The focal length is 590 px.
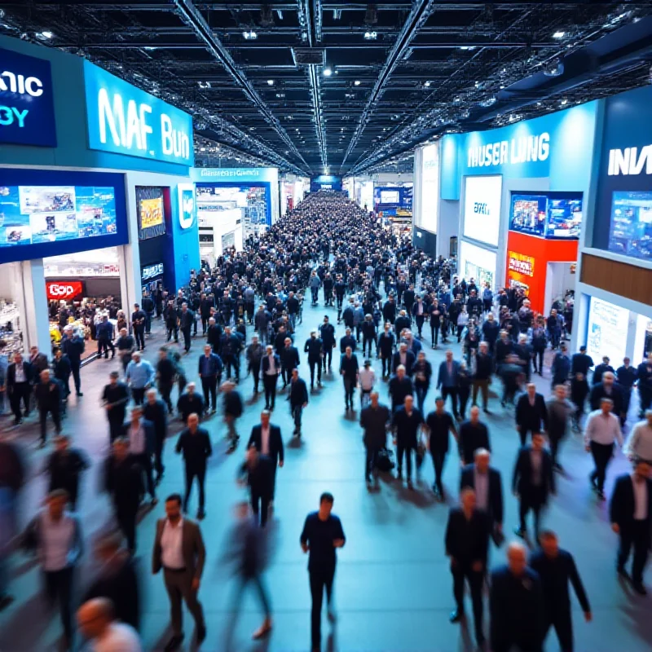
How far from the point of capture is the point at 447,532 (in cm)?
501

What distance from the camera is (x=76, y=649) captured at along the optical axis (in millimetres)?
4965

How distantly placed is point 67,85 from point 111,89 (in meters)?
2.16

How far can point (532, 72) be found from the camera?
1664cm

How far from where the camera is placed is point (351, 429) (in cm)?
989

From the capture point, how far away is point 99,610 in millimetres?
3527

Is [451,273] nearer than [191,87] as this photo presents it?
No

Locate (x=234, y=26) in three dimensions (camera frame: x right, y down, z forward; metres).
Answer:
(-2.16, -7.05, 13.97)

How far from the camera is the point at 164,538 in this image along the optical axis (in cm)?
476

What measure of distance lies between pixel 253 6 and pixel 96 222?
689 cm

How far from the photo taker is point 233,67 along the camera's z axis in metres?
15.3

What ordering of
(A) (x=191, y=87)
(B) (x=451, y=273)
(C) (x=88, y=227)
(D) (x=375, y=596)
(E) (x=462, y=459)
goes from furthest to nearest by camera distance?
1. (B) (x=451, y=273)
2. (A) (x=191, y=87)
3. (C) (x=88, y=227)
4. (E) (x=462, y=459)
5. (D) (x=375, y=596)

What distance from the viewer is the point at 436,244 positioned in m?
32.3

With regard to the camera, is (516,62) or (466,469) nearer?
(466,469)

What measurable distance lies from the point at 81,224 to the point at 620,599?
13.6 meters

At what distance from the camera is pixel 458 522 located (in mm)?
4898

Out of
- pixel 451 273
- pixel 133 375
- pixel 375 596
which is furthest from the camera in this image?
pixel 451 273

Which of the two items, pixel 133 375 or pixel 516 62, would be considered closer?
pixel 133 375

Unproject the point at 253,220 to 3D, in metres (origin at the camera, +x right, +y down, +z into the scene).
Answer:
(-5.45, -7.98, 44.91)

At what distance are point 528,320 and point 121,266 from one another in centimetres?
1143

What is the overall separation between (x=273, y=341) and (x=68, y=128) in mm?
6757

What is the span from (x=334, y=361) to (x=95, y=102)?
851 cm

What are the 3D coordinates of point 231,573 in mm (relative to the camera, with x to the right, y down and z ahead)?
(-882, 2319, 5566)
